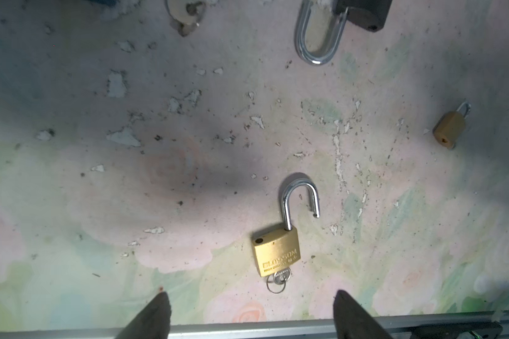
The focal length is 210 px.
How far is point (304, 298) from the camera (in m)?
0.188
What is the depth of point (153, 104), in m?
0.112
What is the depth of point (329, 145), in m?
0.151
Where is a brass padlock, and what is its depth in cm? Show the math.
Position in the image: (449, 128)
Endpoints: (442, 116), (464, 129)
Apparent span = sqrt((464 - 442)^2 + (129 - 116)^2) = 26 px
Actual span: about 2.1 cm
Distance = focal length * actual span / apparent span = 210 * 2.1 / 26 = 17.0 cm
